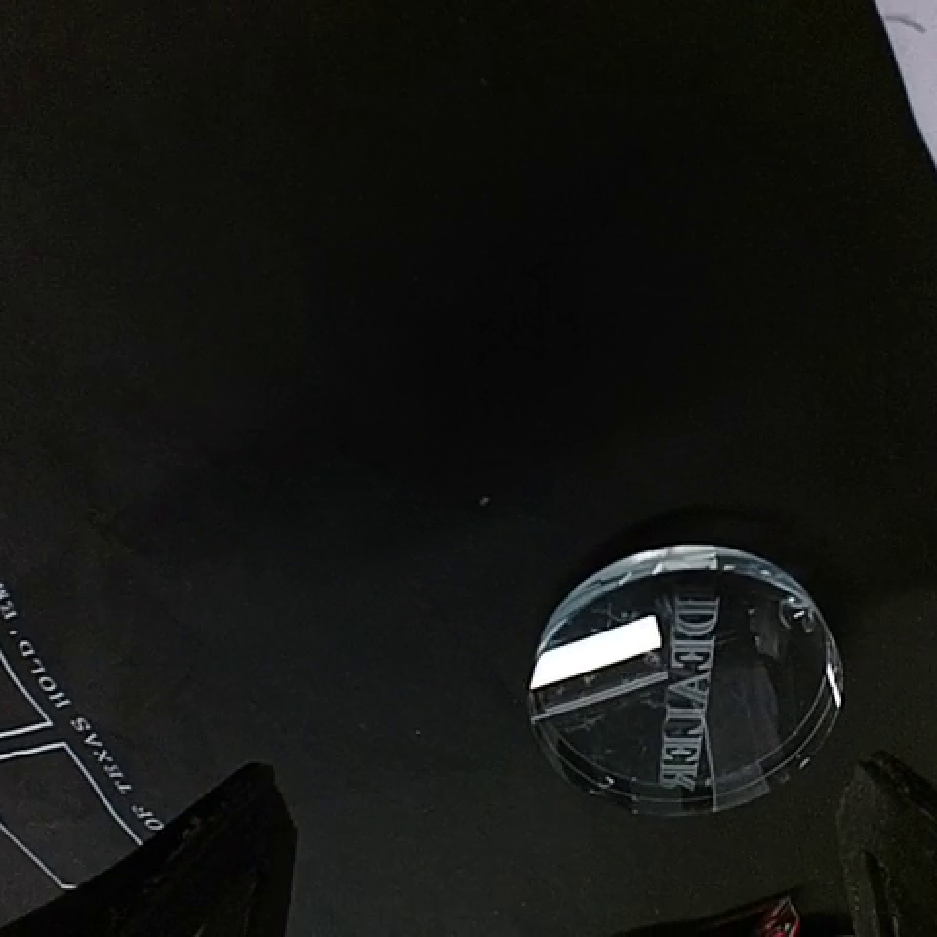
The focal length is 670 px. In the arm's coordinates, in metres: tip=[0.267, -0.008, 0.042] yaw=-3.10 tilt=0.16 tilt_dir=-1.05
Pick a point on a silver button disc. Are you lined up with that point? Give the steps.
Silver button disc: at (688, 678)
Spot straight below the gripper: (577, 684)
Gap right in the picture ≈ 0.022 m
Gap up in the picture ≈ 0.001 m
Picture right, in the arm's axes = (cos(yaw), sin(yaw)) = (cos(-3.10), sin(-3.10)) = (-0.999, -0.042)
Picture up, in the arm's axes = (-sin(yaw), cos(yaw)) = (0.042, -0.999)
Move = gap right · picture right + gap up · picture up = 0.022 · (-0.999, -0.042) + 0.001 · (0.042, -0.999) = (-0.022, -0.002) m
Goal = tip + move = (0.267, -0.008) + (-0.022, -0.002) = (0.245, -0.010) m
Length of the move = √((-0.022)² + (-0.002)²) = 0.022 m
Lined up (within 0.02 m)? 0.022 ≥ 0.02, so no
